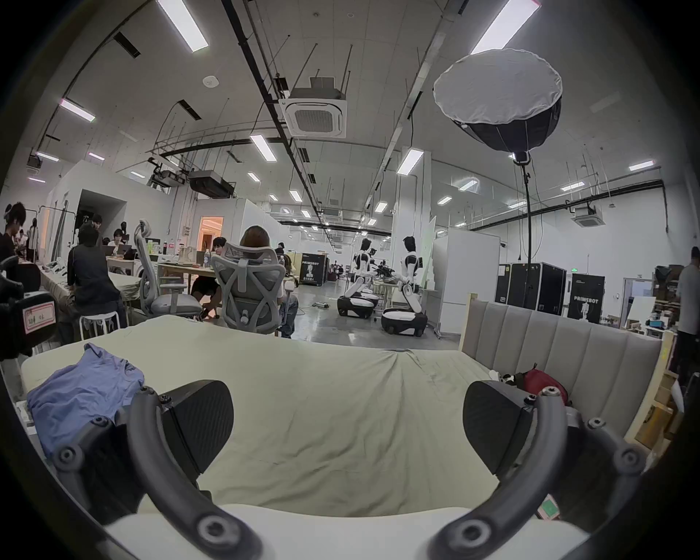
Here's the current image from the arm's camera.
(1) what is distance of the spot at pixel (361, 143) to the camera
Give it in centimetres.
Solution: It's 569 centimetres away.
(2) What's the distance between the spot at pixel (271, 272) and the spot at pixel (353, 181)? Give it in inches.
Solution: About 285 inches.
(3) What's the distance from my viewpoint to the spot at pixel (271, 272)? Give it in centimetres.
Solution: Its depth is about 125 centimetres.
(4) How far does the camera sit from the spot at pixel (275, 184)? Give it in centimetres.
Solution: Maybe 716 centimetres.
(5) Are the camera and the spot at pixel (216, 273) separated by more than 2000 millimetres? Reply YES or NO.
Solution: NO
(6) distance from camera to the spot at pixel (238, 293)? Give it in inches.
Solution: It's roughly 51 inches from the lens.
